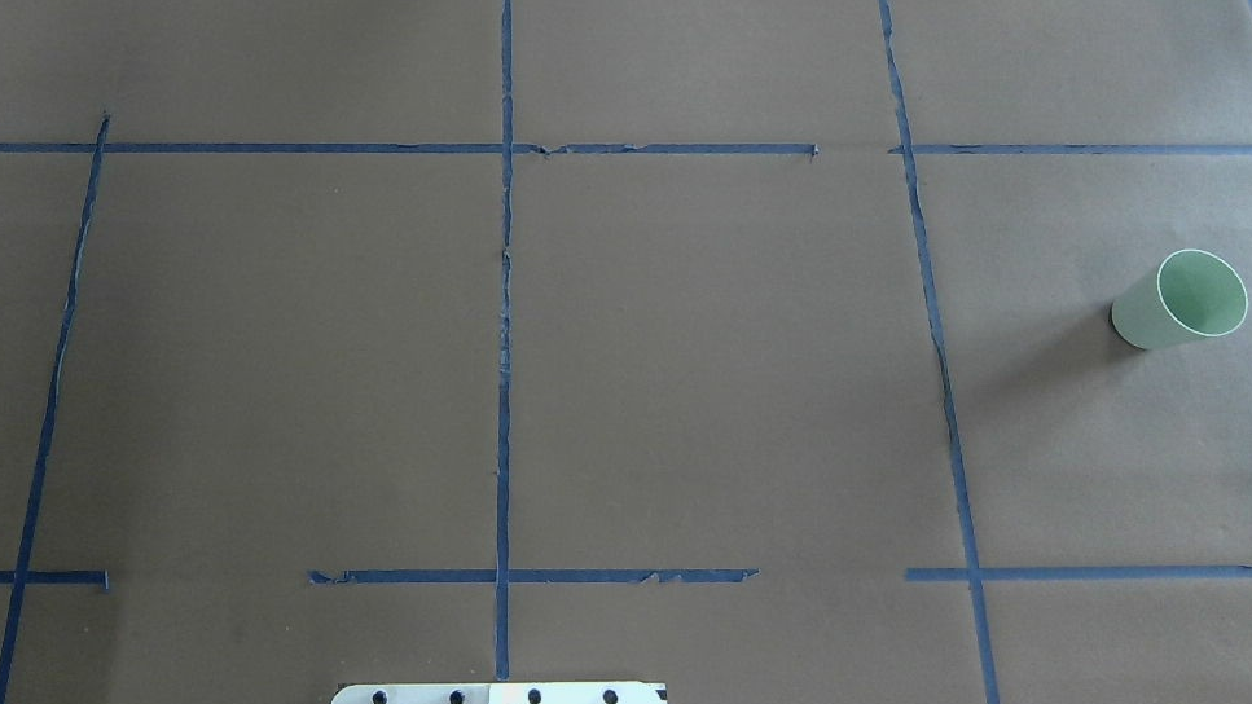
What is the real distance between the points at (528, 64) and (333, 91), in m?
0.202
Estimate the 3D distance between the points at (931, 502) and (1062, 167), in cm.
36.9
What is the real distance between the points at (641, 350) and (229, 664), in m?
0.433
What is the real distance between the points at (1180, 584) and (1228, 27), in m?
0.589
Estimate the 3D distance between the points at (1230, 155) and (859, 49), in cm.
37.4
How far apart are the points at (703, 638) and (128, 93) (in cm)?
74.8
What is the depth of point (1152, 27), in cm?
95.3
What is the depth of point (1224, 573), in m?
0.766
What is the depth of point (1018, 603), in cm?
75.6
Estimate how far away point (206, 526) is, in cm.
76.8
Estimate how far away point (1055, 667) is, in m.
0.738
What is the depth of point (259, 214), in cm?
87.2
